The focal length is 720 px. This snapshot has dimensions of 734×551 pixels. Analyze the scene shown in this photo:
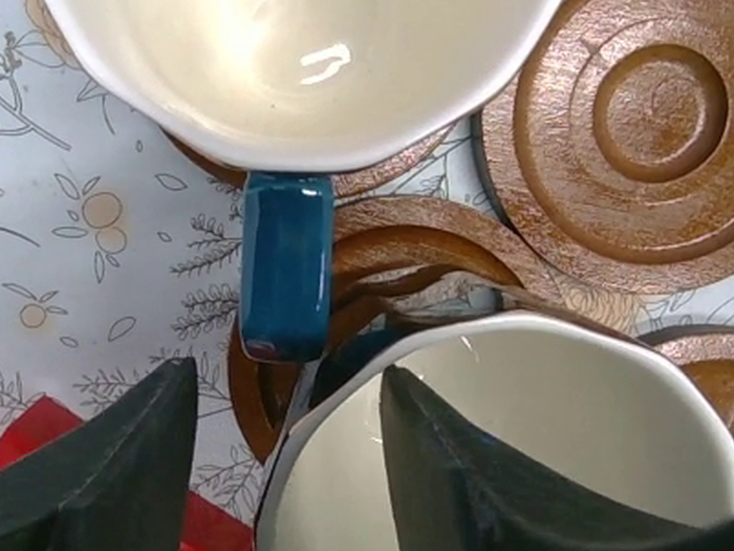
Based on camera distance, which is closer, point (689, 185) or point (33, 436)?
point (33, 436)

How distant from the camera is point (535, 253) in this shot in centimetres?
22.8

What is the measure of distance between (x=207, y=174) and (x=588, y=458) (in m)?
0.141

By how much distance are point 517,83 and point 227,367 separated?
4.83 inches

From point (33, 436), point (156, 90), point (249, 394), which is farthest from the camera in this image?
point (249, 394)

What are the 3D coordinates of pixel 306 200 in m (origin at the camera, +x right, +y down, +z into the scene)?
(-0.010, -0.012, 0.120)

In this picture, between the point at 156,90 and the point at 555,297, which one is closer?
the point at 156,90

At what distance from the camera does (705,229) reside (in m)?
0.231

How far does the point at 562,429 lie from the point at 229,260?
0.123 metres

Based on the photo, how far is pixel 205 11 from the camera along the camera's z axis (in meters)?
0.192

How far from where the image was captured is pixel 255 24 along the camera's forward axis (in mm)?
205

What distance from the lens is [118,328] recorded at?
229 millimetres

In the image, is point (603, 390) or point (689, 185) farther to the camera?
point (689, 185)

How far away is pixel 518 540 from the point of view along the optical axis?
0.206ft

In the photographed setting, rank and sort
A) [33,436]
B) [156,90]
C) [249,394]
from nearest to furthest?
[156,90] < [33,436] < [249,394]

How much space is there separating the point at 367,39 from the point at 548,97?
57 mm

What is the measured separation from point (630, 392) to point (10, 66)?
0.648 feet

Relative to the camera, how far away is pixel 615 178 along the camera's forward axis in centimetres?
22.7

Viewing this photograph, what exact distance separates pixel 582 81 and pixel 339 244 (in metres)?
0.087

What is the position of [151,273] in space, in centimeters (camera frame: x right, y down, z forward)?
(-7.0, -0.1, 22.7)

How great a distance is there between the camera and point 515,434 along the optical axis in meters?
0.153

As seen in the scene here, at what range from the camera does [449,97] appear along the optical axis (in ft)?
0.381

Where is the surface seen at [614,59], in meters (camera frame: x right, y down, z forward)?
(0.073, -0.064, 0.222)
